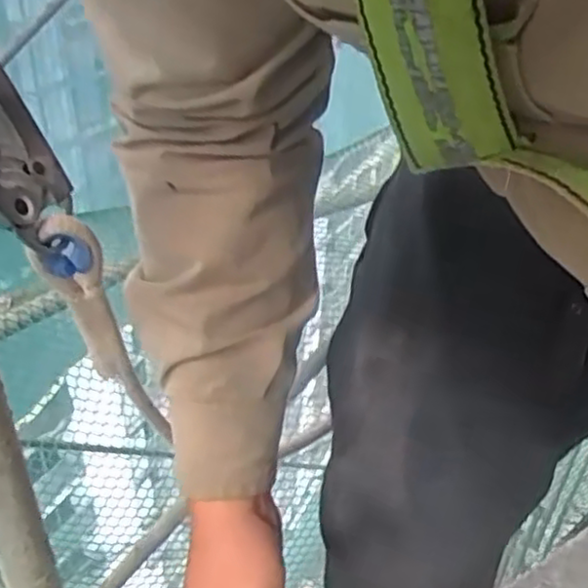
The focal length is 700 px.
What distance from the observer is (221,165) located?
1.352ft

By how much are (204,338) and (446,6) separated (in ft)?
0.783

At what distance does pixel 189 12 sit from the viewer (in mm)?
331

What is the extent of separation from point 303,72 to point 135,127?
101mm

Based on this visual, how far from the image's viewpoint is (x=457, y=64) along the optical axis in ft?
0.783

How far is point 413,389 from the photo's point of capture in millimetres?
518

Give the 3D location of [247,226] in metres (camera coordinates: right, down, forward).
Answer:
(-0.027, -0.035, 0.419)

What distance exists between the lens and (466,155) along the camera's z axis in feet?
0.939

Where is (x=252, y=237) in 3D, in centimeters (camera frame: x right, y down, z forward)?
(-2.4, -2.9, 42.0)

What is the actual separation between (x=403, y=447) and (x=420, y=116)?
31.9 centimetres

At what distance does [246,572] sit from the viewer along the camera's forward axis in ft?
1.288

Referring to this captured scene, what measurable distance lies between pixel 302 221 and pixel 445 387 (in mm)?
161

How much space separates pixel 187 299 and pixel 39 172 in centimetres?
11.1

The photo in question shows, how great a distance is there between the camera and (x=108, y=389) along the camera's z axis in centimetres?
153.7

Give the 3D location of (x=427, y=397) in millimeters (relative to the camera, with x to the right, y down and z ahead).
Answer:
(99, 79, 513)

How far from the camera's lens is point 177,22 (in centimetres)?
33.7

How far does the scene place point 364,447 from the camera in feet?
1.792
